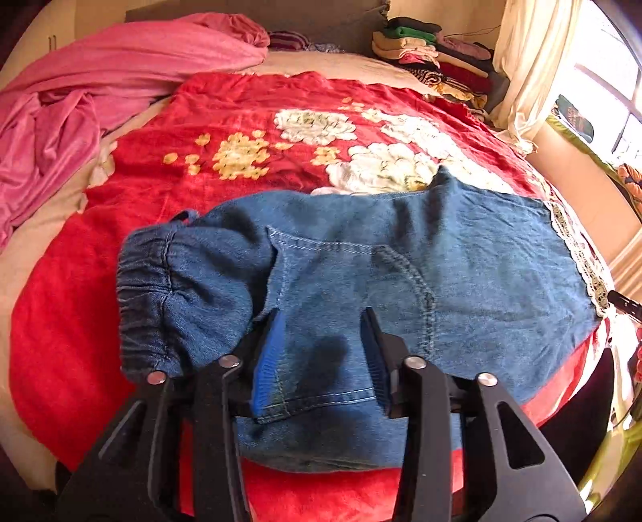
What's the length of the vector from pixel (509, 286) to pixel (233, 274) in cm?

21.3 cm

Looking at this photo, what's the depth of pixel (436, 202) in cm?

19.3 cm

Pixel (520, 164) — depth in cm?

38.2 cm

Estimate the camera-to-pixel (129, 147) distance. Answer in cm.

21.6 cm

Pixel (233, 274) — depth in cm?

10.5 cm

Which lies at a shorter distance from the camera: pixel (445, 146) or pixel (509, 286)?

pixel (509, 286)

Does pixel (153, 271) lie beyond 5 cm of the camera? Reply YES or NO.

YES

